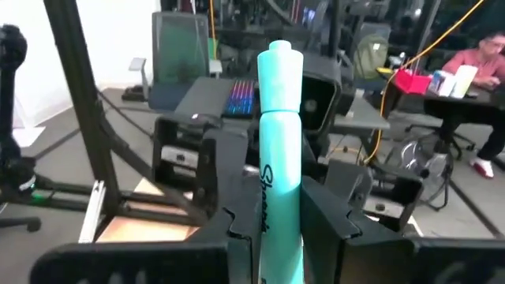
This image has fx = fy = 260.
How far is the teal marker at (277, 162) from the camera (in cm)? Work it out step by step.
Real size ≈ 1.5 cm
Opposite edges: (260, 162), (301, 162)
Apparent size = 301 - 260 = 41 px
Depth = focal length × real size / apparent size = 260 × 1.5 / 41 = 9.5 cm
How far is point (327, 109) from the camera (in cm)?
17.4
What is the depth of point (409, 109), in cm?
340.4
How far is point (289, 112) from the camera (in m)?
0.095
